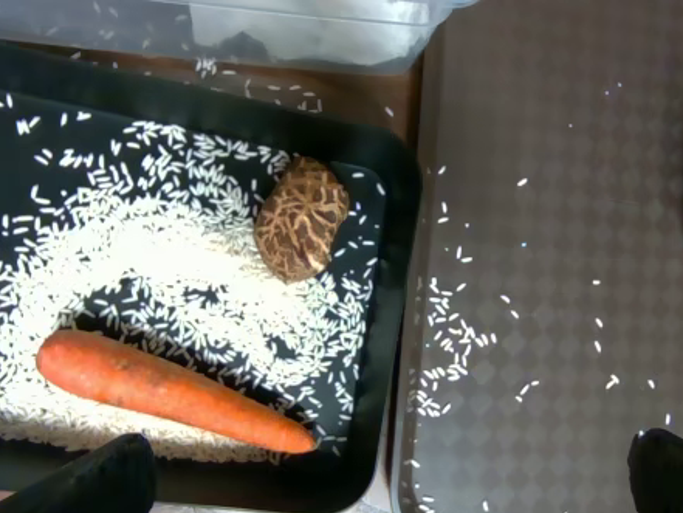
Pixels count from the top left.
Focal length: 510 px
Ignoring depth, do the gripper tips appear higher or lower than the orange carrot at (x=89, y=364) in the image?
lower
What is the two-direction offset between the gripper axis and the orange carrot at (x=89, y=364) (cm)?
13.9 cm left / 6.3 cm down
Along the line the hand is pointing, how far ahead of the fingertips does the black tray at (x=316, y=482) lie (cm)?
12.0 cm
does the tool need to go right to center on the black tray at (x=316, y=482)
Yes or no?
no
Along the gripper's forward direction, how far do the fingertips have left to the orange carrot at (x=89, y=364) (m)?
0.116 m
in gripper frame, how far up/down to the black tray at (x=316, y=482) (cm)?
14.0 cm down
